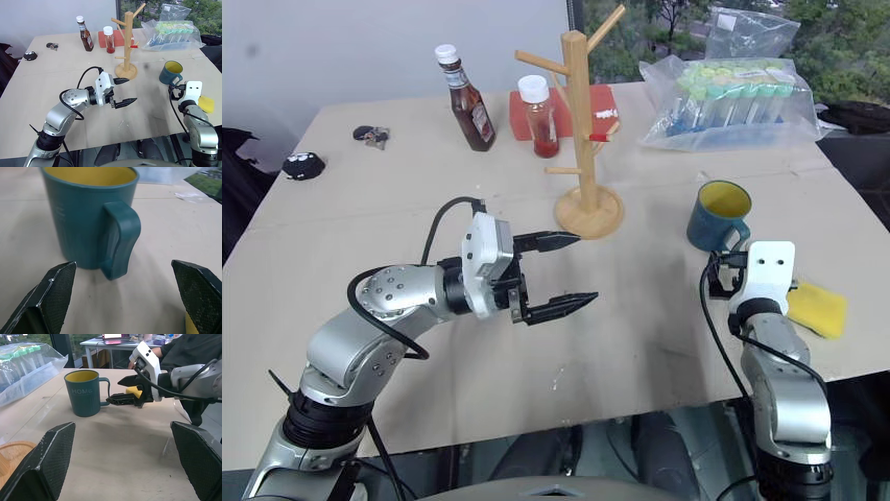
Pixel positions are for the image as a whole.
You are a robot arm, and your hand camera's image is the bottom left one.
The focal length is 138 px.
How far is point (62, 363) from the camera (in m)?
0.568
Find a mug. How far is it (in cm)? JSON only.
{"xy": [85, 393], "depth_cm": 30.0}
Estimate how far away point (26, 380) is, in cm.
41.5
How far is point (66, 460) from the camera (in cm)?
8.1
